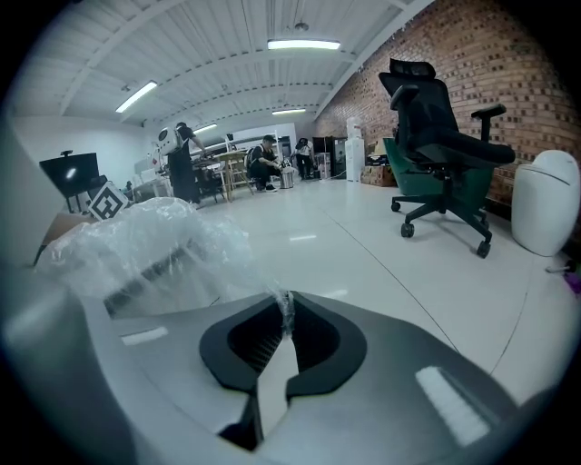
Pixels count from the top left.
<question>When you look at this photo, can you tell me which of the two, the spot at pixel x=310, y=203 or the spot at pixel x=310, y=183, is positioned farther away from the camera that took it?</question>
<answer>spot at pixel x=310, y=183</answer>
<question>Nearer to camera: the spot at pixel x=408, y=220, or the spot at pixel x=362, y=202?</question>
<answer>spot at pixel x=408, y=220</answer>
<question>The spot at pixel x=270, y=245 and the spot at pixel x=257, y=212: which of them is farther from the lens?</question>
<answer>spot at pixel x=257, y=212</answer>
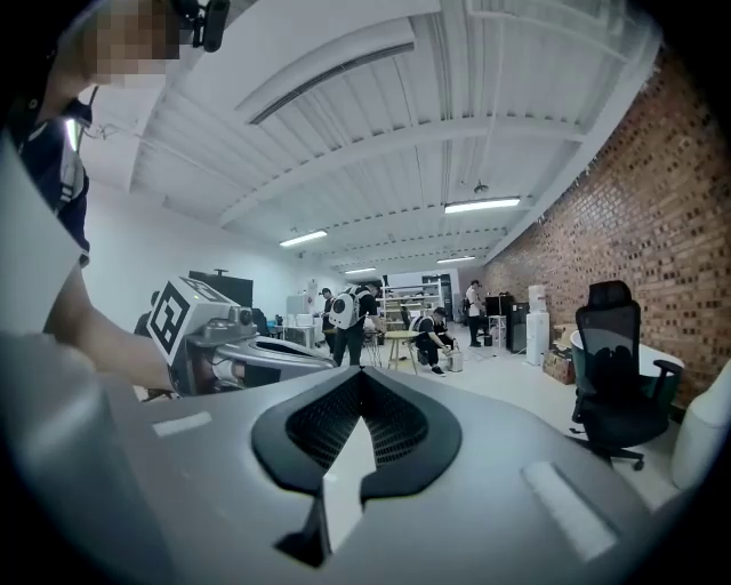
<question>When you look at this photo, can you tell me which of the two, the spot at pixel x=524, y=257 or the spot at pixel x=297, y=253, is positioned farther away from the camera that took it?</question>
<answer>spot at pixel x=297, y=253</answer>
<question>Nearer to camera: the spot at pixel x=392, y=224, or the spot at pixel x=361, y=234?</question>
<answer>spot at pixel x=392, y=224</answer>
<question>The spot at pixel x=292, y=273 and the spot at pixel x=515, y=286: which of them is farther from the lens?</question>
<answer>spot at pixel x=292, y=273</answer>
